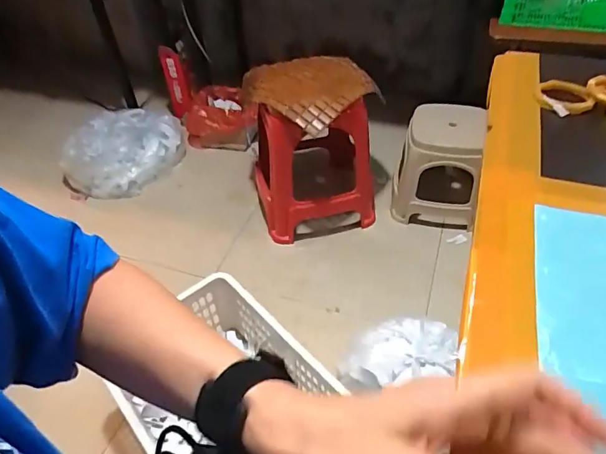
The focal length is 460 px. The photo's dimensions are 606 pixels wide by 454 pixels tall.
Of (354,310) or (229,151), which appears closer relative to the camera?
(354,310)

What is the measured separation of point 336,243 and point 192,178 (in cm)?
62.5

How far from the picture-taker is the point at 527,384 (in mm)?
205

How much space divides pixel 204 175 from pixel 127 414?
3.282ft

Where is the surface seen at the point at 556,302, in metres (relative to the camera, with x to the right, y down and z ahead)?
(0.179, 0.053, 0.324)

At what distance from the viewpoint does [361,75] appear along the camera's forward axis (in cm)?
121.3

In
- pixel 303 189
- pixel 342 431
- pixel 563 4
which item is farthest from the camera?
pixel 303 189

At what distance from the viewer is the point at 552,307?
1.054ft

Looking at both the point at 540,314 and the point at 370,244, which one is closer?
the point at 540,314

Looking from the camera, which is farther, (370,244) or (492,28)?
(370,244)

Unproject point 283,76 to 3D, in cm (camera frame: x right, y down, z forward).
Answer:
(-5.2, -41.4, 125.8)

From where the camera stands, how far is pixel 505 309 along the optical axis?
1.240 ft

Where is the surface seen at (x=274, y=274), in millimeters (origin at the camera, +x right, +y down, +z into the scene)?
(-85, 138, 1344)

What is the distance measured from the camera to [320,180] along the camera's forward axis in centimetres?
159.0

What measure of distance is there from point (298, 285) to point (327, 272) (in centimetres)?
9.3

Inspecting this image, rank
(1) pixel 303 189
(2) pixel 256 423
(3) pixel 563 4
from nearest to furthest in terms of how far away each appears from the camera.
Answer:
1. (2) pixel 256 423
2. (3) pixel 563 4
3. (1) pixel 303 189

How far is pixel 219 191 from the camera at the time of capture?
1628 millimetres

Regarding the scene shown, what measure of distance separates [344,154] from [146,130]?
0.705 meters

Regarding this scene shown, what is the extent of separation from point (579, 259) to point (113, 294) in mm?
341

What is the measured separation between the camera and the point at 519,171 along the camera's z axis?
1.345 ft

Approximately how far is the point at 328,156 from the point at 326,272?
0.509 meters

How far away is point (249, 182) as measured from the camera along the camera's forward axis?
5.135 ft

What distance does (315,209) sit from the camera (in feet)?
4.293
